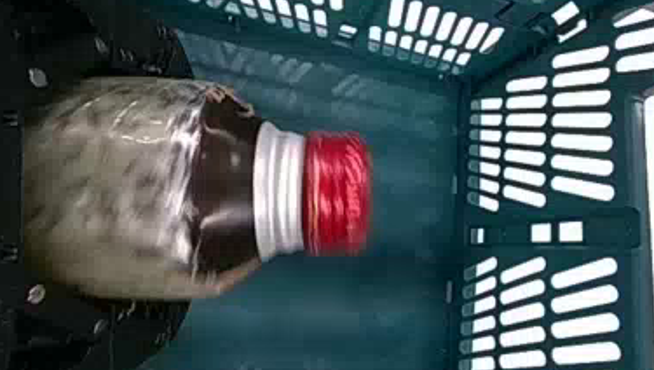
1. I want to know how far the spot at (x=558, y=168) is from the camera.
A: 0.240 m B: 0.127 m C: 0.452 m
A
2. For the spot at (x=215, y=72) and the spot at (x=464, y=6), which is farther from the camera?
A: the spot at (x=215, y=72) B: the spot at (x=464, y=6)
A
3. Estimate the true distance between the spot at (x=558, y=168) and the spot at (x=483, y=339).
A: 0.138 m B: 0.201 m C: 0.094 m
A
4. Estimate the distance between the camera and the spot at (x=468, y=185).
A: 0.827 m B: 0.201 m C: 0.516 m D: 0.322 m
D
